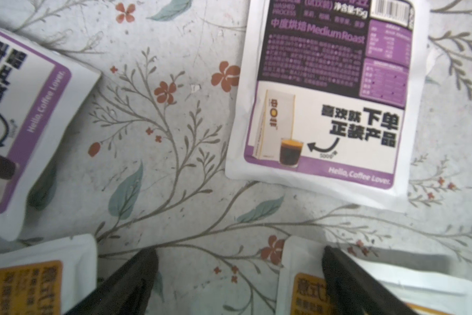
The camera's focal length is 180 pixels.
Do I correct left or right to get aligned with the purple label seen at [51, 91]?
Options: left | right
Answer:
left
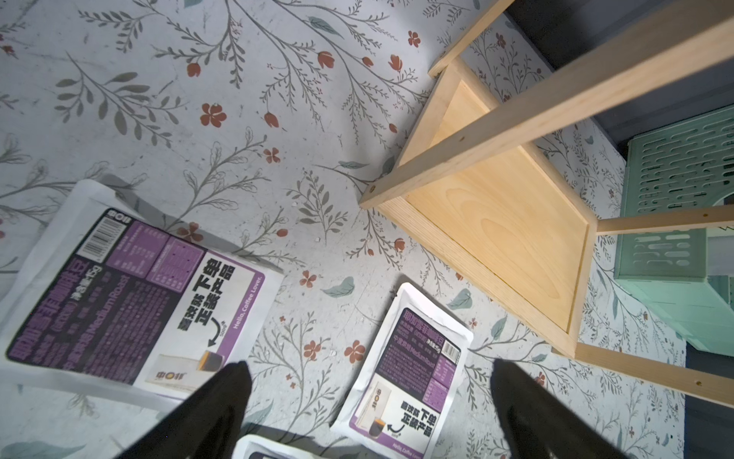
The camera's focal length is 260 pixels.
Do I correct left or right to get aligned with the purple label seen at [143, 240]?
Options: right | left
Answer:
left
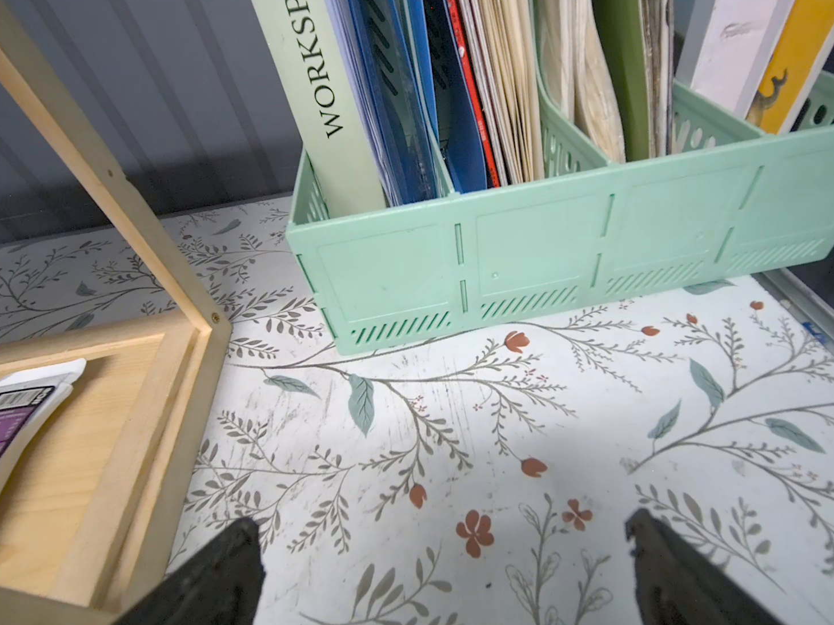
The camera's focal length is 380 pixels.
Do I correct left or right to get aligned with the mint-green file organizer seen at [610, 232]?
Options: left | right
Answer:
right
